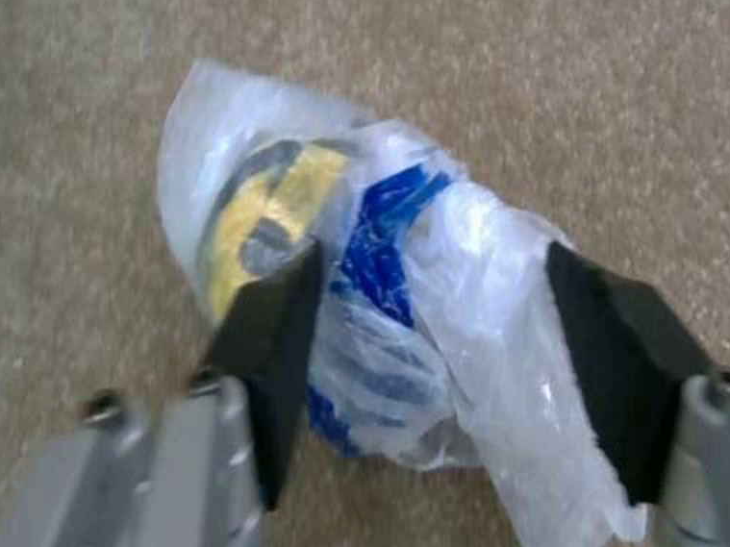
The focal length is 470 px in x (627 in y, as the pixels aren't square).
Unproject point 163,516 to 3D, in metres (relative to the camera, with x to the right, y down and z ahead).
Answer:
(-0.026, 0.024, 0.063)

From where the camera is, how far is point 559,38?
0.21 metres

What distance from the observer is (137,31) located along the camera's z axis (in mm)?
223

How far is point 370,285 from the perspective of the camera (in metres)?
0.14

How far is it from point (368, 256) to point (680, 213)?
128mm

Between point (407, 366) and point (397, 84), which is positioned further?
point (397, 84)

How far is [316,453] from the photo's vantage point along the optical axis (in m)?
0.16

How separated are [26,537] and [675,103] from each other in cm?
23.7

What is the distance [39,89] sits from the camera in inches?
8.33

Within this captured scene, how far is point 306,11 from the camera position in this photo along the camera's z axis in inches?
8.79

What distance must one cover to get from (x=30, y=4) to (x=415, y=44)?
182 millimetres

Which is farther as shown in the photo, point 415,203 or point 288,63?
point 288,63

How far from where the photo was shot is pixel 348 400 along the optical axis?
0.14 meters

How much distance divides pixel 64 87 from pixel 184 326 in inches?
4.27

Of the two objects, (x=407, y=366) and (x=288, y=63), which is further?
(x=288, y=63)

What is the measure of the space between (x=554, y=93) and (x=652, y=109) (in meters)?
0.04

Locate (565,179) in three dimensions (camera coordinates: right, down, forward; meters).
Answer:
(0.080, -0.028, 0.183)

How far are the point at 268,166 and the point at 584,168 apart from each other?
12.4 cm

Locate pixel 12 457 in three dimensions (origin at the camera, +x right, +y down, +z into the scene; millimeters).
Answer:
(-112, 44, 155)

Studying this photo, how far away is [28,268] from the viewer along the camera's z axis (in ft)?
0.59

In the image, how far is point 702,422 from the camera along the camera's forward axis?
7.3 cm
